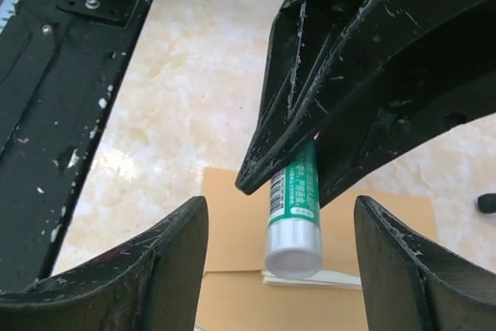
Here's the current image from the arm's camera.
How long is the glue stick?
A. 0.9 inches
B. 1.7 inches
B

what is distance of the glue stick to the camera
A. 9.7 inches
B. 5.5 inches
B

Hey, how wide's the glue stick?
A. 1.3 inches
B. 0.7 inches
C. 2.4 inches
B

